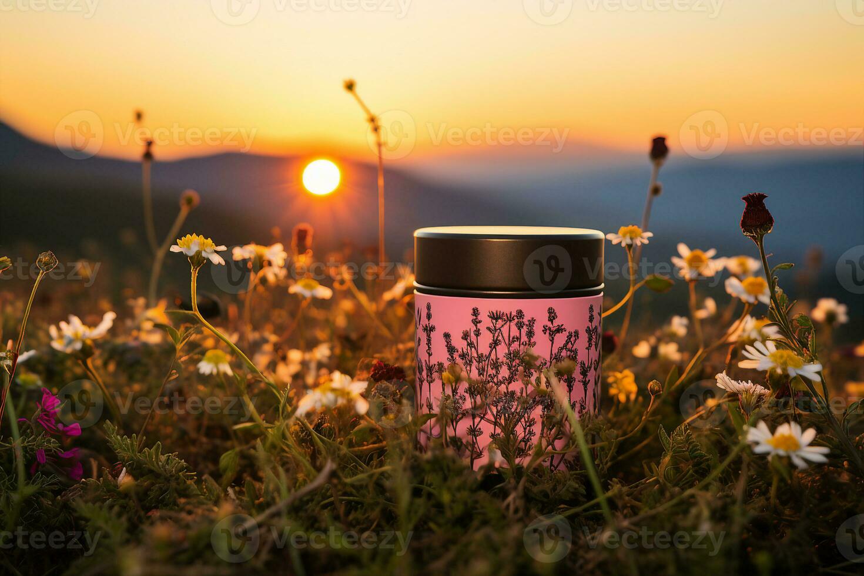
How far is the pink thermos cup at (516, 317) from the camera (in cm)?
27.5
